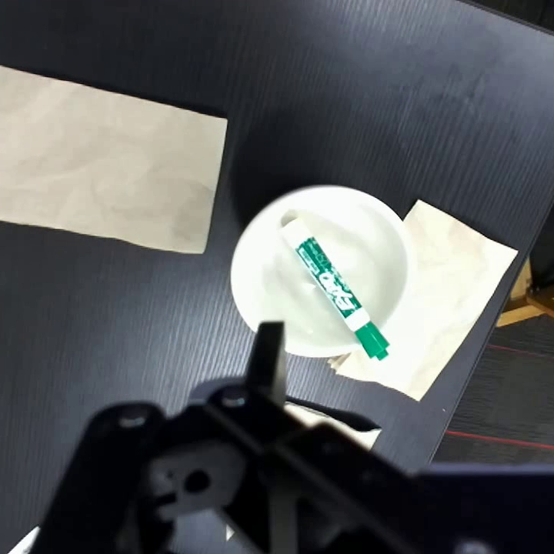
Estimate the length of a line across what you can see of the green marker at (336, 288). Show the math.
Physical size ≈ 12.4 cm
Endpoints: (288, 222), (385, 357)
Apparent size = √((385 - 288)² + (357 - 222)²) = 166 px
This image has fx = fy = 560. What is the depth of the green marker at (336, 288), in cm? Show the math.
Distance = focal length × physical size / apparent size = 560 × 12.4 / 166 = 41.8 cm
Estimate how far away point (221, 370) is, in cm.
48.4
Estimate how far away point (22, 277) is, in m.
0.423
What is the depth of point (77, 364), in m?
0.463
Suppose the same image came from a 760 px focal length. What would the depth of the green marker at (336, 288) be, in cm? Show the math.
Distance = focal length × physical size / apparent size = 760 × 12.4 / 166 = 56.8 cm
